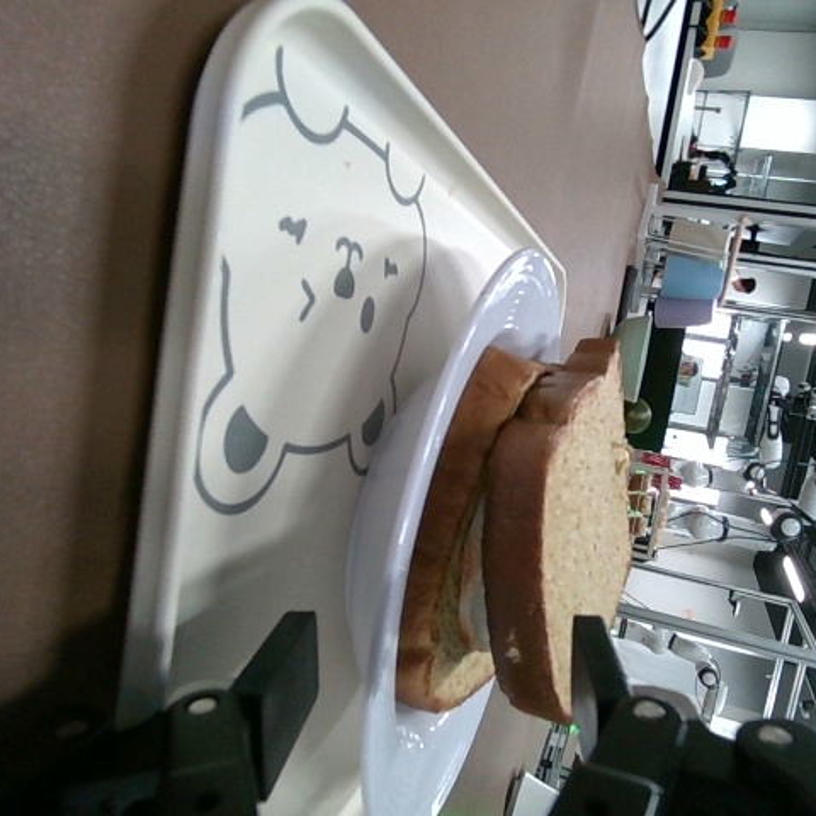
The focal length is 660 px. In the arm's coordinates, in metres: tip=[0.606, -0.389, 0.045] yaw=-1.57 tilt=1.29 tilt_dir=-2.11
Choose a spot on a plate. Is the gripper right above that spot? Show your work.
Plate: pixel (415, 748)
Spot straight below the gripper: (395, 651)
Offset right in the picture ≈ 0.022 m
Offset up in the picture ≈ -0.094 m
Picture right, in the arm's axes = (cos(yaw), sin(yaw)) = (cos(-1.57), sin(-1.57)) = (0.001, -1.000)
Picture up, in the arm's axes = (-sin(yaw), cos(yaw)) = (1.000, 0.001)
Move = offset right × picture right + offset up × picture up = 0.022 × (0.001, -1.000) + (-0.094) × (1.000, 0.001) = (-0.094, -0.022) m
Target = tip + move = (0.606, -0.389) + (-0.094, -0.022) = (0.512, -0.411) m
Distance to move = √((-0.094)² + (-0.022)²) = 0.097 m
Lined up (within 0.02 m)? 0.097 ≥ 0.02, so no
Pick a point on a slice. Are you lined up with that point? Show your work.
Slice: pixel (555, 543)
Spot straight below the gripper: (395, 651)
Offset right in the picture ≈ 0.051 m
Offset up in the picture ≈ -0.002 m
Picture right, in the arm's axes = (cos(yaw), sin(yaw)) = (cos(-1.57), sin(-1.57)) = (0.001, -1.000)
Picture up, in the arm's axes = (-sin(yaw), cos(yaw)) = (1.000, 0.001)
Move = offset right × picture right + offset up × picture up = 0.051 × (0.001, -1.000) + (-0.002) × (1.000, 0.001) = (-0.002, -0.051) m
Target = tip + move = (0.606, -0.389) + (-0.002, -0.051) = (0.604, -0.440) m
Distance to move = √((-0.002)² + (-0.051)²) = 0.051 m
Lined up (within 0.02 m)? 0.051 ≥ 0.02, so no
